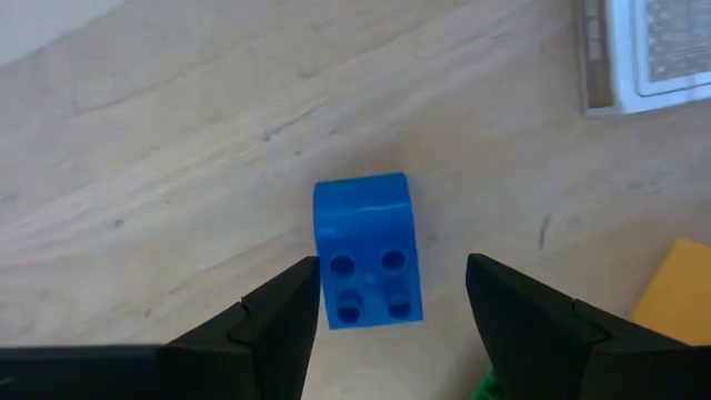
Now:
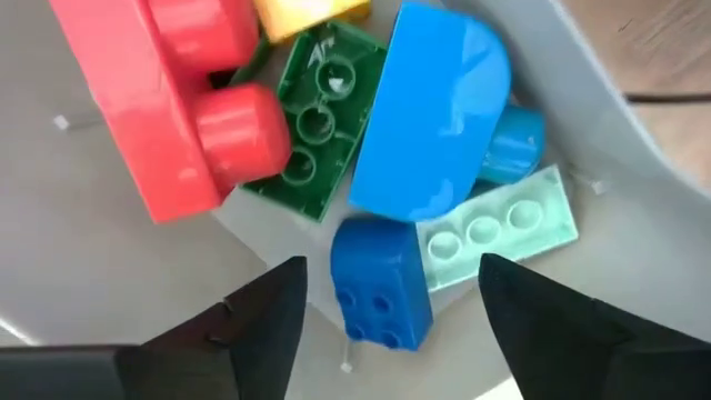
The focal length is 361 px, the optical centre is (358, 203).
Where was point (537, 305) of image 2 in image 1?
on the gripper
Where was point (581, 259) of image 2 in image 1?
out of view
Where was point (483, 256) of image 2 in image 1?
on the gripper
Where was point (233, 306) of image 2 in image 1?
on the gripper
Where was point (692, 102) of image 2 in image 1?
out of view
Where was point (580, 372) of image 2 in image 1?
on the gripper
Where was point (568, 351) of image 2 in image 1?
on the gripper
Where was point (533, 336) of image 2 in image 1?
on the gripper
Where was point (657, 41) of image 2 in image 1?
out of view
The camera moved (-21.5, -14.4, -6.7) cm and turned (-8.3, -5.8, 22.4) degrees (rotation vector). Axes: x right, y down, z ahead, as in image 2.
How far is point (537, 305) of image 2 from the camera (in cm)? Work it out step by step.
Same point in image 1: it moves with the camera, so can't triangulate
Depth ~ 7.5 cm
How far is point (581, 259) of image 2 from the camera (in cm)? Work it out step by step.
Same point in image 1: out of view, so can't triangulate
Depth ~ 12.4 cm
